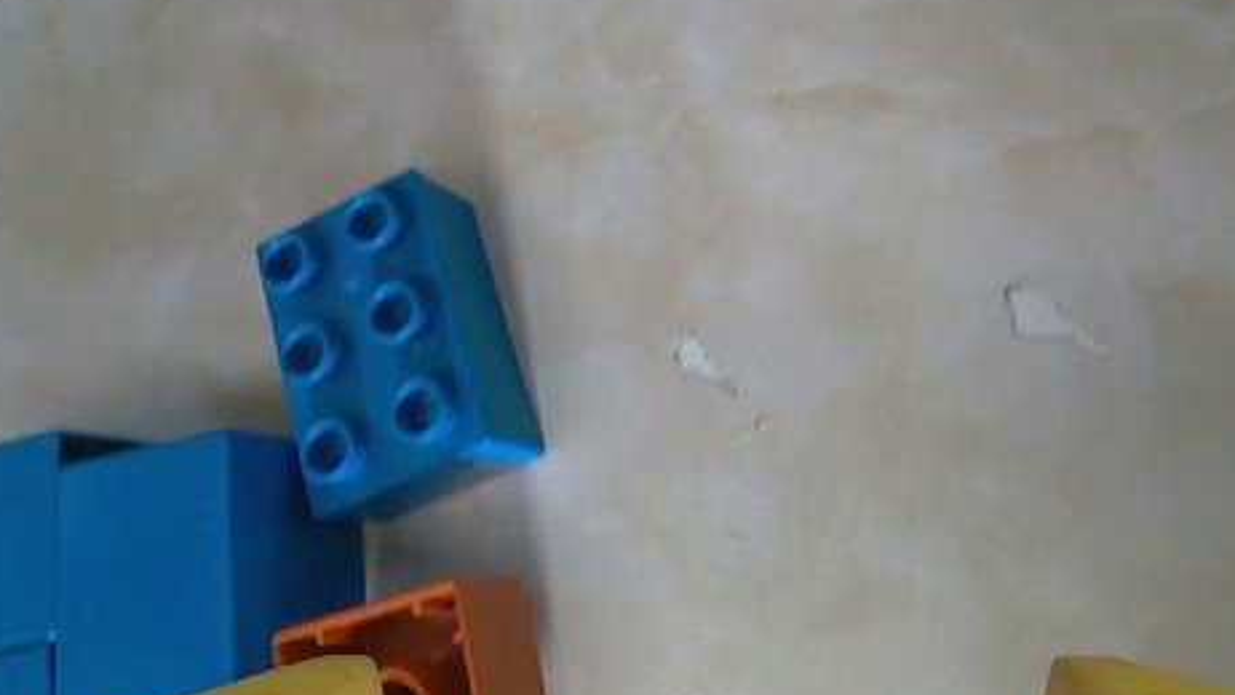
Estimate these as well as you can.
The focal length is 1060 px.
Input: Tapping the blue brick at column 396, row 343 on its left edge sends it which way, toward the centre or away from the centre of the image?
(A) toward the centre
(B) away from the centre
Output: (A) toward the centre
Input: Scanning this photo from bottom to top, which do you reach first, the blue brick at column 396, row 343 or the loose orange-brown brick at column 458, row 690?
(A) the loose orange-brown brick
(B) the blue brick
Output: (A) the loose orange-brown brick
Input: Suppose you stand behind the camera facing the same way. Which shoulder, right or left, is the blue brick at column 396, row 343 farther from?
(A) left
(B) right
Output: (B) right
